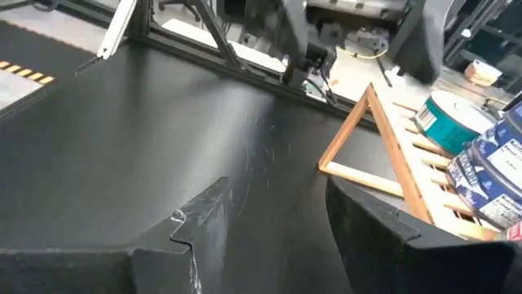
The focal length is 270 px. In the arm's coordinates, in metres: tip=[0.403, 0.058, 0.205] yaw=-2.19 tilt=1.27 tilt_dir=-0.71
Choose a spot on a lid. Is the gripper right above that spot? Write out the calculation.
Lid: at (457, 106)
Spot straight below the gripper: below the picture
Error right in the picture ≈ 0.223 m
Error up in the picture ≈ 0.187 m
Picture right, in the arm's axes = (cos(yaw), sin(yaw)) = (cos(-2.19), sin(-2.19)) = (-0.580, -0.814)
Picture up, in the arm's axes = (-sin(yaw), cos(yaw)) = (0.814, -0.580)
Move = error right × picture right + error up × picture up = 0.223 × (-0.580, -0.814) + 0.187 × (0.814, -0.580) = (0.023, -0.290) m
New position = tip + move = (0.403, 0.058) + (0.023, -0.290) = (0.426, -0.232) m
Length of the move = √(0.023² + (-0.290)²) = 0.291 m
Lined up (within 0.02 m)? 0.291 ≥ 0.02, so no
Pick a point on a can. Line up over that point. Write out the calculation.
Can: at (452, 121)
Spot straight below the gripper: below the picture
Error right in the picture ≈ 0.189 m
Error up in the picture ≈ 0.146 m
Picture right, in the arm's axes = (cos(yaw), sin(yaw)) = (cos(-2.19), sin(-2.19)) = (-0.580, -0.814)
Picture up, in the arm's axes = (-sin(yaw), cos(yaw)) = (0.814, -0.580)
Move = error right × picture right + error up × picture up = 0.189 × (-0.580, -0.814) + 0.146 × (0.814, -0.580) = (0.009, -0.239) m
New position = tip + move = (0.403, 0.058) + (0.009, -0.239) = (0.412, -0.181) m
Length of the move = √(0.009² + (-0.239)²) = 0.239 m
Lined up to begin with (within 0.02 m)? 0.239 ≥ 0.02, so no
